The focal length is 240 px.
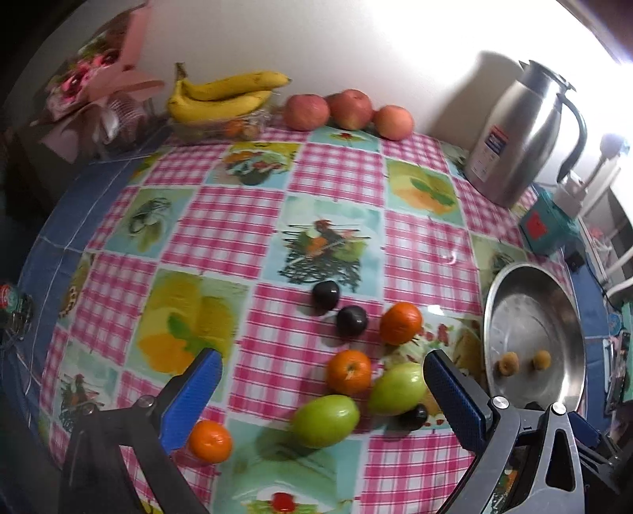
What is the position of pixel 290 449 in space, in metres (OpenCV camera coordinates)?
(-0.024, 0.138, 0.161)

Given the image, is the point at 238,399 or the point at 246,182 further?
the point at 246,182

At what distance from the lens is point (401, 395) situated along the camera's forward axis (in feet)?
0.52

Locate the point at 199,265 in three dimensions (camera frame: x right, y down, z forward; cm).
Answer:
(-12.7, -1.4, 23.2)

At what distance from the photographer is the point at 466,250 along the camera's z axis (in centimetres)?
26.6

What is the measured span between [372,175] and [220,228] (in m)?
0.21

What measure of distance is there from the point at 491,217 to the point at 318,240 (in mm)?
275

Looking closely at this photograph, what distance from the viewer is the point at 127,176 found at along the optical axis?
0.987 feet

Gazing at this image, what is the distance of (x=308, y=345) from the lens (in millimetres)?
205

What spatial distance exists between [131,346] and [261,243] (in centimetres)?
18.0

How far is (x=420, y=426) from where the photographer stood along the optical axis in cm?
16.1

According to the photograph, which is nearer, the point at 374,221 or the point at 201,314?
the point at 201,314

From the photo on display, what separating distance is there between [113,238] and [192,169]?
154 millimetres

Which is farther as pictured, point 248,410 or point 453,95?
point 453,95

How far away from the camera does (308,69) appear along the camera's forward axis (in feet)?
1.05

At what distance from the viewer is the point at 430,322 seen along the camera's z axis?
221 millimetres

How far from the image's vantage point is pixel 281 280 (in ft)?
0.76
